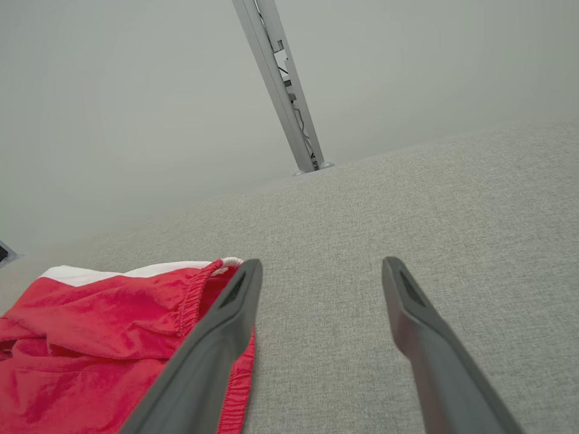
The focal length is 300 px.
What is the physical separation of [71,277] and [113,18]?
0.510 meters

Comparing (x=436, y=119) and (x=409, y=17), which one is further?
(x=436, y=119)

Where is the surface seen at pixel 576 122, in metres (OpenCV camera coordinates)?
(0.326, -0.109, 0.305)

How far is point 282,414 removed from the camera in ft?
0.534

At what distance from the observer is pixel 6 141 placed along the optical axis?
0.745m

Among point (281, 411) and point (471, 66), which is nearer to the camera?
point (281, 411)

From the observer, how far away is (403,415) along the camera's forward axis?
0.140 metres

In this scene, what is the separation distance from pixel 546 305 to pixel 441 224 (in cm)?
9.7

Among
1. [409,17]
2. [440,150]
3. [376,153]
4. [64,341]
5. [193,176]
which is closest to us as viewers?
[64,341]

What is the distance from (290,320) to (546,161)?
0.919 feet

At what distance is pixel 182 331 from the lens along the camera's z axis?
0.662 feet

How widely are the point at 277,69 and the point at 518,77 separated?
46.9 centimetres

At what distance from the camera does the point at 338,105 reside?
2.047ft

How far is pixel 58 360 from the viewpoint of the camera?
0.729ft

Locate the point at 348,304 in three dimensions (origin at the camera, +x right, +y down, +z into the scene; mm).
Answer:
(42, 63, 204)

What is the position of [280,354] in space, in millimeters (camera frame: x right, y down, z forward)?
(-6, 92, 193)

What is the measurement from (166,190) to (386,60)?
0.585 meters

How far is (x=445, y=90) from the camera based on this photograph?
0.576 metres

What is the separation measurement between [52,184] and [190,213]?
23.17 inches

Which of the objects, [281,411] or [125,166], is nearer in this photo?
[281,411]

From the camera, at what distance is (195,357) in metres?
0.066

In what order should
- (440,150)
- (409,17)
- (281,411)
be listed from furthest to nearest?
1. (409,17)
2. (440,150)
3. (281,411)

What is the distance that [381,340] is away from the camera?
17.5 cm
